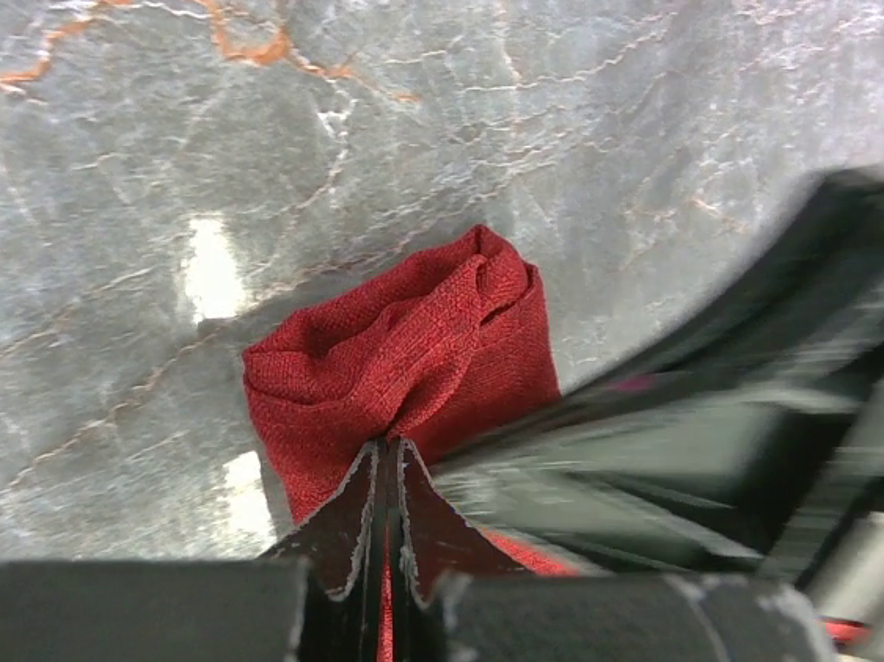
How wide should I open the fingers to get around the cloth @ (434, 353), in cm? Roughly is fine. Say it as you would aloud.
=> Five centimetres.
The cloth @ (434, 353), length end to end, in cm? Roughly is fine. Say it as you would aloud.
=> Eight centimetres.
what is distance of the cloth @ (434, 353) to the camera
Answer in cm. Roughly is fine. Say it as you would aloud.
=> Fourteen centimetres.
